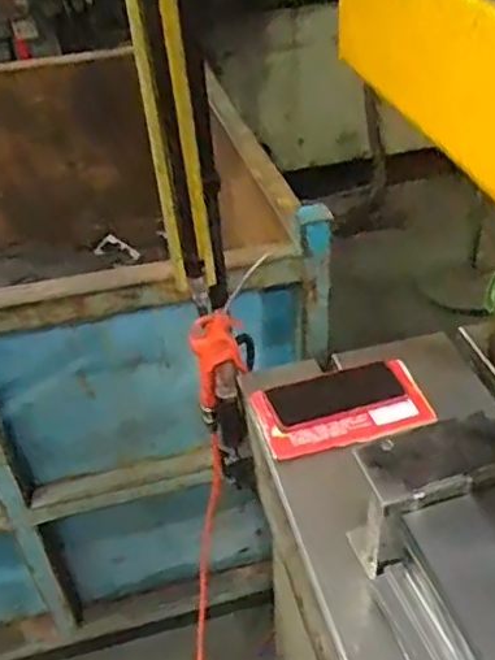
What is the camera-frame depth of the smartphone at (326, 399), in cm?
86.2
